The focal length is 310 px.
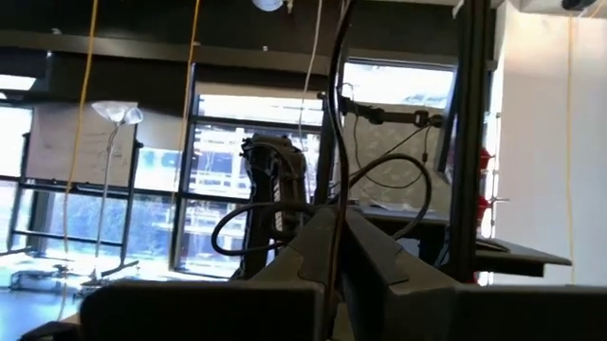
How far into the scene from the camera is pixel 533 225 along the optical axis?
2438 mm

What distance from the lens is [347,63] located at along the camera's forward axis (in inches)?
133.87

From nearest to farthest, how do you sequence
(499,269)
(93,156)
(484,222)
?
(499,269) < (484,222) < (93,156)

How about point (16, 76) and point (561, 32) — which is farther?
point (16, 76)

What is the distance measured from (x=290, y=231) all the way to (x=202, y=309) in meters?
0.351

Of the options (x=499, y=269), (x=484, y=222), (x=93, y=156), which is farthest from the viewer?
(x=93, y=156)

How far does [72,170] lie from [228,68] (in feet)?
6.073

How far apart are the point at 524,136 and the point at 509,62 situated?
65.4cm

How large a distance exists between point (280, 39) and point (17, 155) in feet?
9.358

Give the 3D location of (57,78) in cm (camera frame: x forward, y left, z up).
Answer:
(307.0, 251.7, 96.5)

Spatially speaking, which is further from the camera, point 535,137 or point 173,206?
point 173,206

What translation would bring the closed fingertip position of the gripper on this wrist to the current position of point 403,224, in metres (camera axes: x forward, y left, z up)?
(0.814, -0.283, -0.136)

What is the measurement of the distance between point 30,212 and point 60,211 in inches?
10.96

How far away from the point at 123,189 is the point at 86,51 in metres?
1.476

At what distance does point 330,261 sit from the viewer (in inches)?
2.72

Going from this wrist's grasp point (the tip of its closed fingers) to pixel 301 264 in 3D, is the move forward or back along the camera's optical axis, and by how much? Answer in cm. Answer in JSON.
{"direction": "back", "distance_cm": 4.4}

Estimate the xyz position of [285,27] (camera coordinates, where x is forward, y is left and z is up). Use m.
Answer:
(3.272, 0.219, 1.559)

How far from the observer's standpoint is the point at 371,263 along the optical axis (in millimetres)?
67

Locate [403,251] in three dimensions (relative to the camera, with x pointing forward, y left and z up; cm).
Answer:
(7.2, -2.3, -1.8)

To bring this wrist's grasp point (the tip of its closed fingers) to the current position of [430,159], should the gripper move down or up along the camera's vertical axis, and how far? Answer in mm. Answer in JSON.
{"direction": "up", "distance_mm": 62}

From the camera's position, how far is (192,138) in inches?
125.48

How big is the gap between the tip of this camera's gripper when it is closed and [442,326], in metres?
0.072

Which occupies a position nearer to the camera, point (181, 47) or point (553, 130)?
point (553, 130)

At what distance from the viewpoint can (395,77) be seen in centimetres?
340.5

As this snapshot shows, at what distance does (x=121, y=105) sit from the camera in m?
2.806

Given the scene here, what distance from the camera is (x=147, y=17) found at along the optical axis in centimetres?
317.5

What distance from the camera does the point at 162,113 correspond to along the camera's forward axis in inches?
123.91
